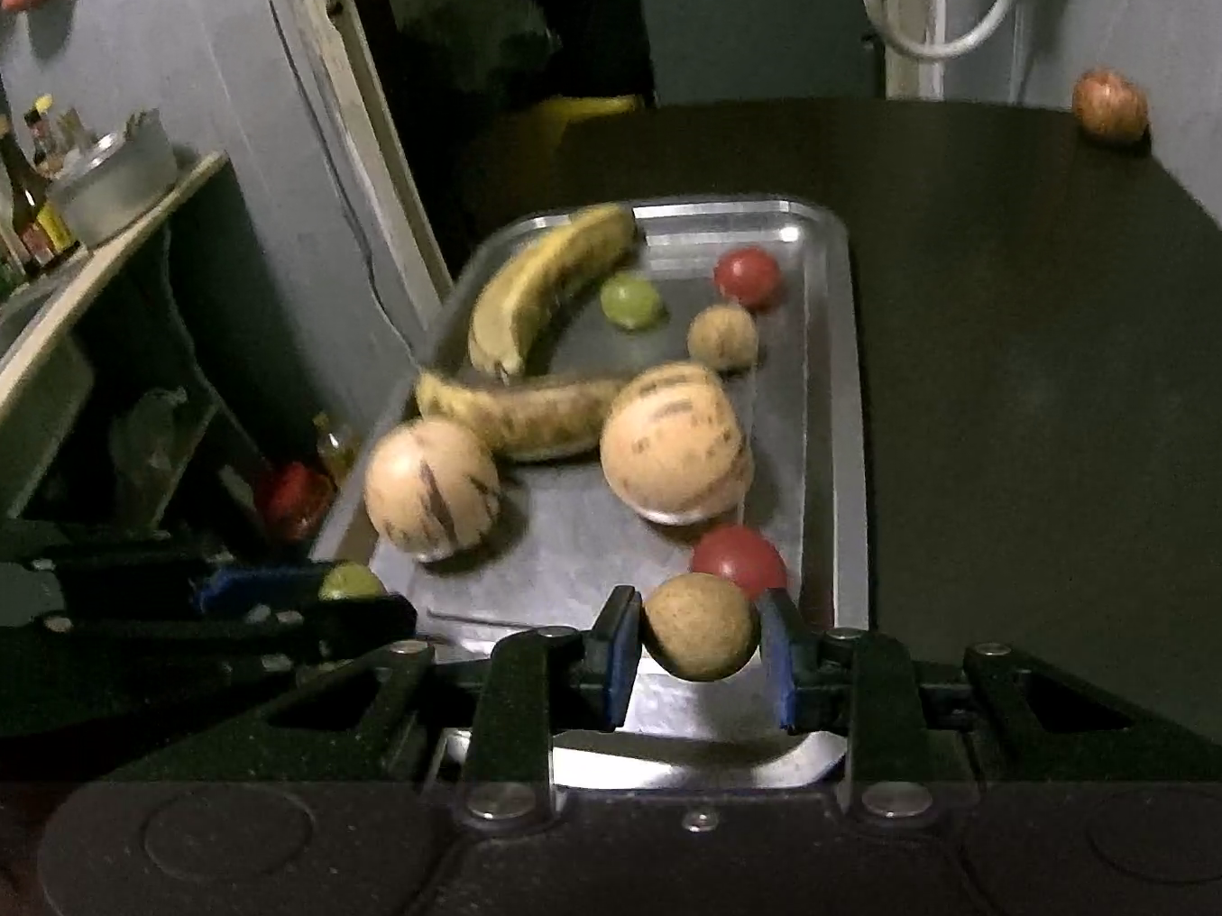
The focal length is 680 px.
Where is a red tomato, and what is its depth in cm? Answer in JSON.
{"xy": [730, 553], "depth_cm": 20.4}
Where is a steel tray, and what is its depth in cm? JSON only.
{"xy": [565, 540], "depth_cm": 25.0}
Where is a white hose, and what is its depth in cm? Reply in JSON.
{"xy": [930, 52], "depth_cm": 59.2}
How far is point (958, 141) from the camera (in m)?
0.436
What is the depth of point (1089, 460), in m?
0.245
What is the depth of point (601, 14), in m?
1.427
